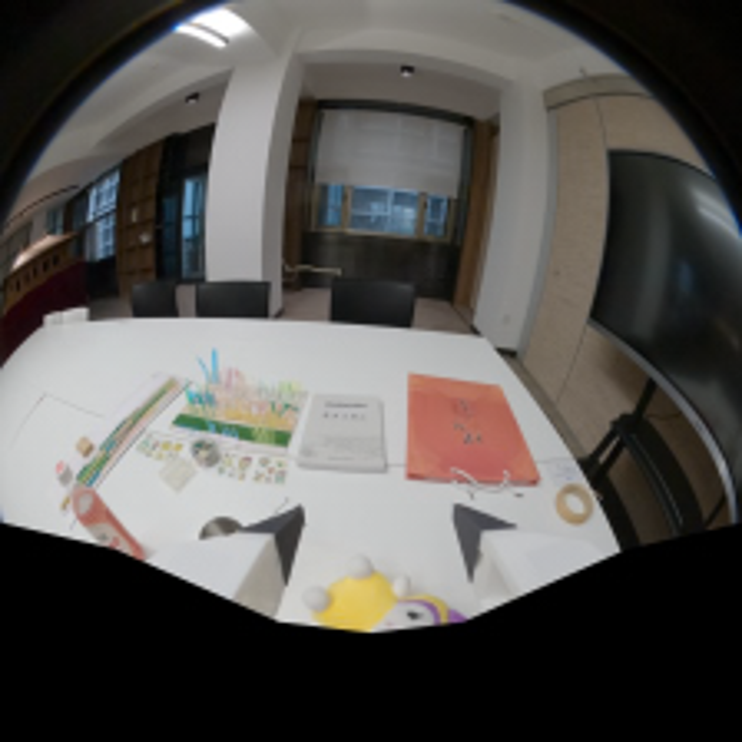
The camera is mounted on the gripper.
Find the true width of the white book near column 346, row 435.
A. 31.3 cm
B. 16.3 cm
B. 16.3 cm
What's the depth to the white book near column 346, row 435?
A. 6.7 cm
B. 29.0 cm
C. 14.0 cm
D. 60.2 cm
D. 60.2 cm
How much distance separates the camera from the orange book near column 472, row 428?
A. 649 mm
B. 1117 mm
A. 649 mm
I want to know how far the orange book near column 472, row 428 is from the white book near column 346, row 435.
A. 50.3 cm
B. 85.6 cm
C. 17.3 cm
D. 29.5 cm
D. 29.5 cm
